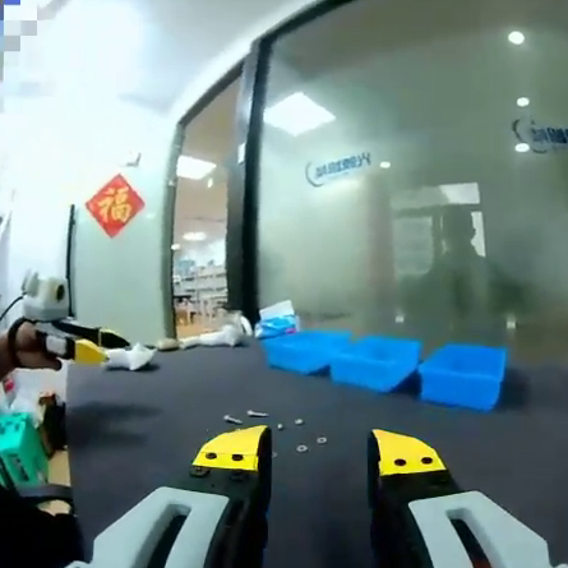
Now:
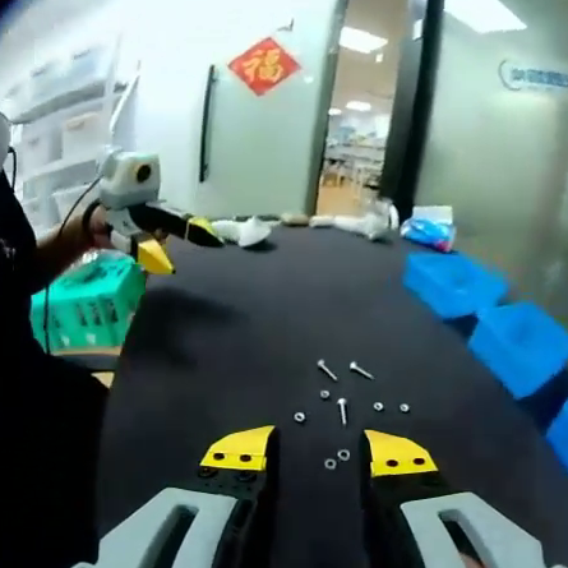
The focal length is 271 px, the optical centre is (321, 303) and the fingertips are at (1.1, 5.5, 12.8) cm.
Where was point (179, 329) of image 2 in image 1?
[113, 425]
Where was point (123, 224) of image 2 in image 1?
[54, 331]
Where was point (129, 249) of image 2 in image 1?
[63, 351]
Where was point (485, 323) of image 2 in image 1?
[340, 360]
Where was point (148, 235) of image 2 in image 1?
[79, 337]
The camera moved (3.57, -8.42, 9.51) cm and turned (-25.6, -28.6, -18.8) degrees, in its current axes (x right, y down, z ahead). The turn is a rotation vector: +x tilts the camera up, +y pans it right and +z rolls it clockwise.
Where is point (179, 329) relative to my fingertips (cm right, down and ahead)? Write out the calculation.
In image 1: (113, 425)
Lens distortion: too large to triangulate
Depth by eye ~ 27.7 cm
Right of the camera ~ -16.2 cm
Down from the camera ~ 3.0 cm
From the fingertips = (right, down, depth) - fingertips = (-16.2, 3.0, 27.7) - (1.1, 5.5, 12.8) = (-17.3, -2.5, 14.9) cm
Between the fingers? no
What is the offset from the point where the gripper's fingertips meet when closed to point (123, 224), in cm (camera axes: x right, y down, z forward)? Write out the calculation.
In image 1: (54, 331)
Lens distortion: too large to triangulate
Depth by eye ~ 21.2 cm
Right of the camera ~ -20.2 cm
Down from the camera ~ -8.1 cm
From the fingertips = (right, down, depth) - fingertips = (-20.2, -8.1, 21.2) - (1.1, 5.5, 12.8) = (-21.3, -13.6, 8.4) cm
Between the fingers? no
